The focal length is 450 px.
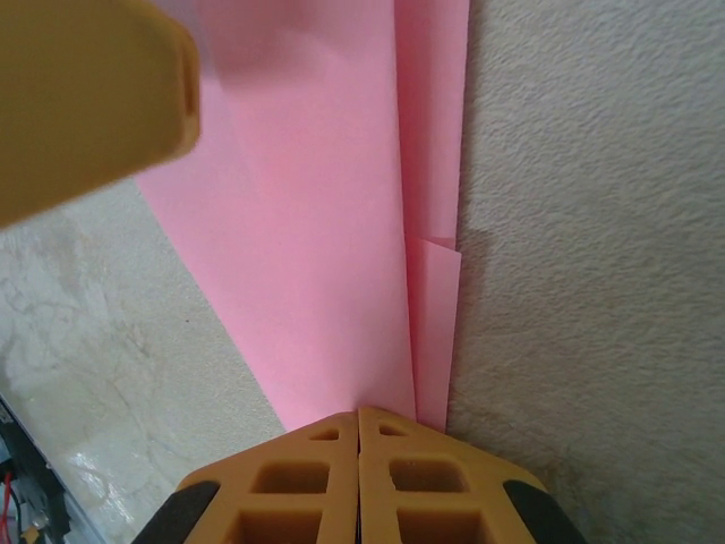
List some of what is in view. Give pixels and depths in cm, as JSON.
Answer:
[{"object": "paper plane", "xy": [329, 227], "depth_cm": 8.0}]

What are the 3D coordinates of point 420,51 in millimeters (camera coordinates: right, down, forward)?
(8, -30, 61)

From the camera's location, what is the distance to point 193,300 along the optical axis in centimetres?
12.5

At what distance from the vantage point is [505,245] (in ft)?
0.21

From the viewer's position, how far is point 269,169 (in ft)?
0.28

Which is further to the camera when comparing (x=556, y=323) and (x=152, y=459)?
(x=152, y=459)

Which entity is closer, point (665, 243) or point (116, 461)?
point (665, 243)

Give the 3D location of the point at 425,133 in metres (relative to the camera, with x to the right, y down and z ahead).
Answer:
(0.009, -0.019, 0.064)

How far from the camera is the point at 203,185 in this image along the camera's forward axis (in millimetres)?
102

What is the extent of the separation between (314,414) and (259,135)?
0.06m

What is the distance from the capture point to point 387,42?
0.204 ft

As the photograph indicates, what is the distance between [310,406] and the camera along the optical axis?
0.331 ft

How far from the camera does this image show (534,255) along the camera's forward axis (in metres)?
0.06

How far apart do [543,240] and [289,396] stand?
0.229 feet

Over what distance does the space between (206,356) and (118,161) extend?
92mm

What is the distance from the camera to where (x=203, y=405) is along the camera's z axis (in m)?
0.14

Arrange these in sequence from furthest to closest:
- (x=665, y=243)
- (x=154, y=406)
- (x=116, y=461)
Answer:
(x=116, y=461) → (x=154, y=406) → (x=665, y=243)

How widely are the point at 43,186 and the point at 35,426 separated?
35.1cm
